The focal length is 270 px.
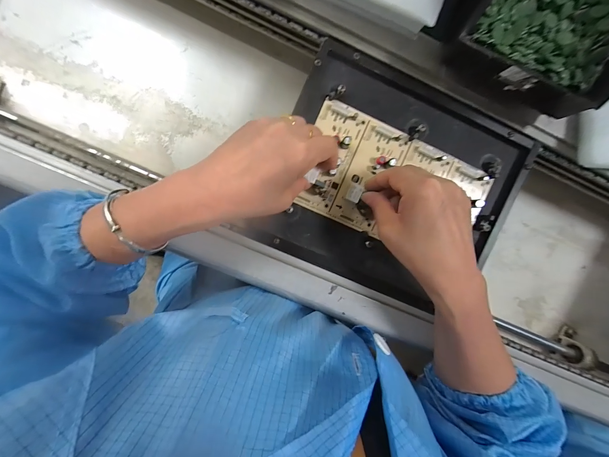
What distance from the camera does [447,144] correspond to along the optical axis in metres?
0.317

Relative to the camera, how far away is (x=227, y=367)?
0.178 meters

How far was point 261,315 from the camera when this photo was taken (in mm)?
236

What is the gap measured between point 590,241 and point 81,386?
2.147 feet

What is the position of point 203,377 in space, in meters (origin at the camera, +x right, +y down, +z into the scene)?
(-0.064, 0.095, 0.169)

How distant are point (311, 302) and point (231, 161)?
0.608 feet

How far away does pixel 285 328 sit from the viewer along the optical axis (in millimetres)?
234

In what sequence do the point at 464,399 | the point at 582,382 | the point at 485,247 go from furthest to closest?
the point at 582,382 > the point at 485,247 > the point at 464,399

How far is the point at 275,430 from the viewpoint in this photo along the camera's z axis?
0.154m

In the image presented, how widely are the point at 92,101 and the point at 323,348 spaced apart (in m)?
0.457

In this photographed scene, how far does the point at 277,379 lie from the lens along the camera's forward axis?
184mm

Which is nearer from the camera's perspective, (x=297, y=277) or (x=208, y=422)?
(x=208, y=422)

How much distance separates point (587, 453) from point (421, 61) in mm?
901

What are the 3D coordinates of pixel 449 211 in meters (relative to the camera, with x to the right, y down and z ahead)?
(0.120, -0.014, 0.220)

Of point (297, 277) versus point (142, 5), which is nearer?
point (297, 277)

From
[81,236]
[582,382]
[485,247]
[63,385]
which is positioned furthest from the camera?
[582,382]

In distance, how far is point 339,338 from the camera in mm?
252

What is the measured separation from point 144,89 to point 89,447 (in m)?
0.421

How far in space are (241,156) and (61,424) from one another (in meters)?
0.187

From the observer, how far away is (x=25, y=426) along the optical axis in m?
0.122

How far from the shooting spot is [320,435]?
151 mm

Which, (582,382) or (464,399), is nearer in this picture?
(464,399)

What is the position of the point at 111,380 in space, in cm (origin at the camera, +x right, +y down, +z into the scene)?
(-11.4, 9.0, 15.7)
